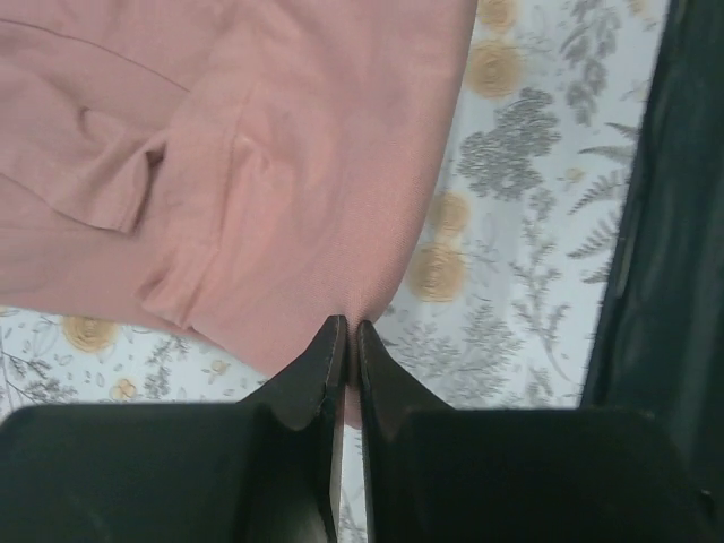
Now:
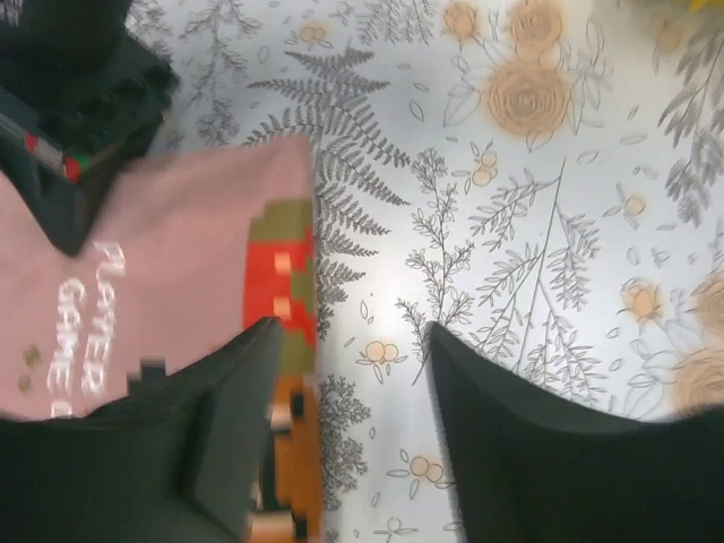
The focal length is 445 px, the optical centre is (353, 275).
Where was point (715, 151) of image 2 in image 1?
out of view
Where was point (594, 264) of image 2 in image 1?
out of view
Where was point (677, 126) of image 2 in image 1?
out of view
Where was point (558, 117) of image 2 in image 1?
out of view
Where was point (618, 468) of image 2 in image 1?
on the gripper
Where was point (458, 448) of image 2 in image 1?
on the gripper
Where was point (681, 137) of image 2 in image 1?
out of view
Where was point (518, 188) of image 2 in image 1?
out of view
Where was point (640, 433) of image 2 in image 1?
on the gripper
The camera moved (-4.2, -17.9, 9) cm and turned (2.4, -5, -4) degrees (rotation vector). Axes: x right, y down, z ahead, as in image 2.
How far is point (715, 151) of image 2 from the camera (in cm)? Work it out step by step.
Match in image 1: out of view, so can't triangulate
Estimated depth ~ 22.0 cm
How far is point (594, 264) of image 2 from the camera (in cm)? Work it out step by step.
Match in image 1: out of view, so can't triangulate
Estimated depth ~ 22.1 cm
